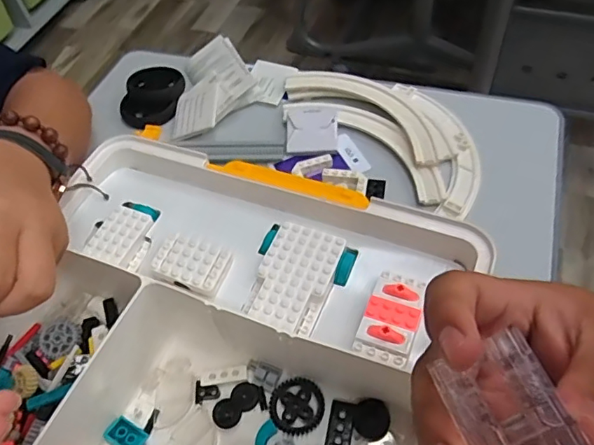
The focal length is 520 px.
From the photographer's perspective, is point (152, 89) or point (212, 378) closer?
point (212, 378)

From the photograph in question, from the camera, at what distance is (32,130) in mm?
350

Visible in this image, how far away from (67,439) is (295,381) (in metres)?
0.149

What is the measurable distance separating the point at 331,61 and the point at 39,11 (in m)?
0.917

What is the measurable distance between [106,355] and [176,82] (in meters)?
0.305

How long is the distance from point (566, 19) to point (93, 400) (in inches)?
39.05

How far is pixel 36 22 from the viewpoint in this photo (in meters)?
1.602

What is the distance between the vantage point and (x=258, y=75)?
57.4 centimetres

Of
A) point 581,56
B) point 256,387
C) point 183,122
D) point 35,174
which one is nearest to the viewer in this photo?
point 35,174

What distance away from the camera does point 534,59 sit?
1043mm

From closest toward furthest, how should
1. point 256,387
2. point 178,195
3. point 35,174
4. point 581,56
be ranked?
point 35,174
point 256,387
point 178,195
point 581,56

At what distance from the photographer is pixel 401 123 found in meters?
0.497

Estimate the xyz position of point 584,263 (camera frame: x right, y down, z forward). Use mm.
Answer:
(628, 90, 1146)

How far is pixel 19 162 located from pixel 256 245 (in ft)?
0.513

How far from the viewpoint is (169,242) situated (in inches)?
14.05

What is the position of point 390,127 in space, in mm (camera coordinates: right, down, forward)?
(89, -90, 498)

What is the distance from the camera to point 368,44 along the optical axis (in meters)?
1.407

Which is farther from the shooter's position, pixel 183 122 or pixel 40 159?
pixel 183 122

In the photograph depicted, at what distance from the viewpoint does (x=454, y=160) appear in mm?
473

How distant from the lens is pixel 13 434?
0.327 meters

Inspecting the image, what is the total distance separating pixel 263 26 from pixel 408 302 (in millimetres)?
1643

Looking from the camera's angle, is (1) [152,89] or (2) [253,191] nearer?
(2) [253,191]

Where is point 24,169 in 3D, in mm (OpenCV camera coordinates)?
(-162, -31, 311)
